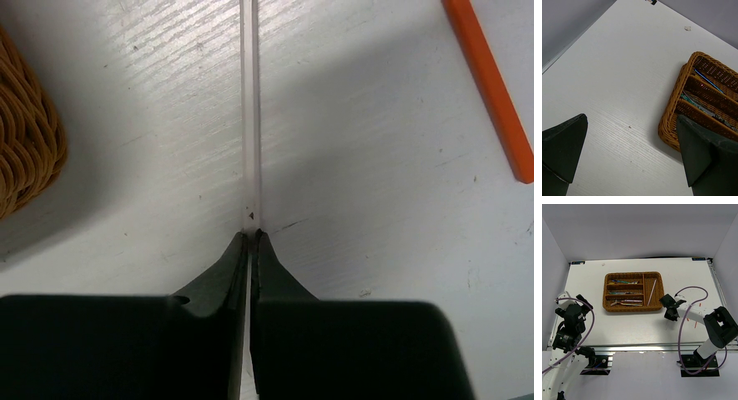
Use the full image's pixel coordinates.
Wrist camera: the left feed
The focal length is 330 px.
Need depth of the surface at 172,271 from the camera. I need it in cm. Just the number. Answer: 15.7
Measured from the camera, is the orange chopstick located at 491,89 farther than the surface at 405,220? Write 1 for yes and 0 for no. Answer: 0
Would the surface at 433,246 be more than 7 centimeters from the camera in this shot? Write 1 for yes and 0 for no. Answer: 1
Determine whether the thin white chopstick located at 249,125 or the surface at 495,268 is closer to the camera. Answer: thin white chopstick located at 249,125
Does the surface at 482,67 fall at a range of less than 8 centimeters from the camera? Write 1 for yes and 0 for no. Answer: 0
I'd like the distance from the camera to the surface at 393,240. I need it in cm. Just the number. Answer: 14.7
